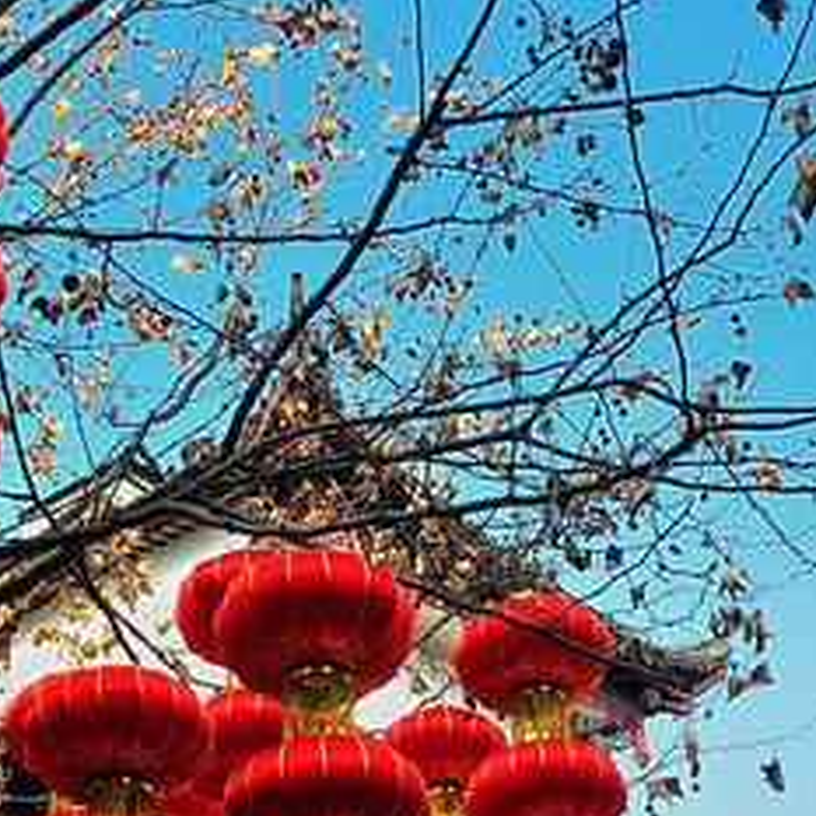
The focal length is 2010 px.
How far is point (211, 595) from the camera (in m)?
6.375
